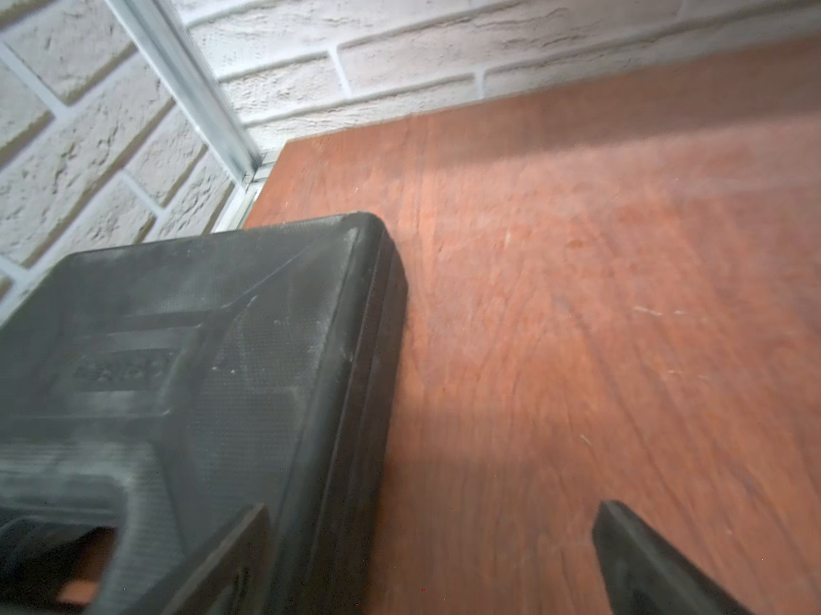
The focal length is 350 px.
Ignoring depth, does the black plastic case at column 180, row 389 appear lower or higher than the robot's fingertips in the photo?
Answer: Higher
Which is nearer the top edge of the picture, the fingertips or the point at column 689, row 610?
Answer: The fingertips
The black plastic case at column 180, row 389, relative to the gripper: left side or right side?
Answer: Left
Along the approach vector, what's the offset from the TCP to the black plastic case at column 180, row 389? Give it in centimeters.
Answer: Approx. 5.4 cm
